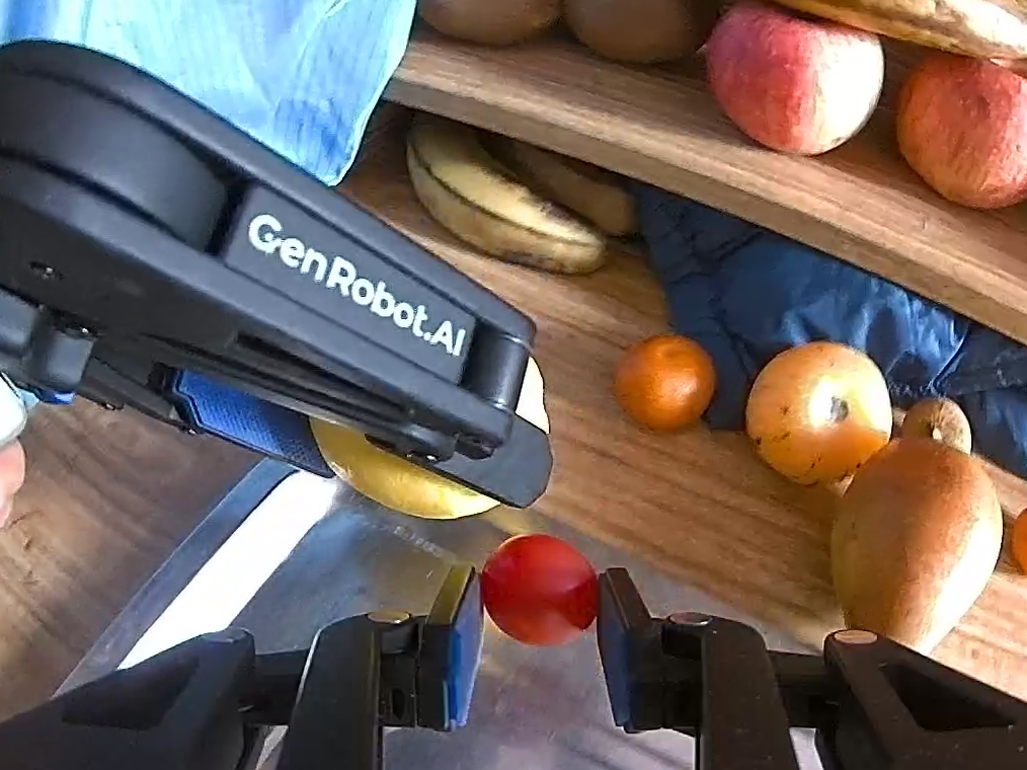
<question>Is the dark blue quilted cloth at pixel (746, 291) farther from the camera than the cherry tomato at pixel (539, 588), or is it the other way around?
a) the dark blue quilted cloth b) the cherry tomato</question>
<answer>a</answer>
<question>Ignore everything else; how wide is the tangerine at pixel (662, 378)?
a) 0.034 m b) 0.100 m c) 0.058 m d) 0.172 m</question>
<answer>a</answer>
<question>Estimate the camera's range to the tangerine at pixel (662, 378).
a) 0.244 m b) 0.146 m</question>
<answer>a</answer>
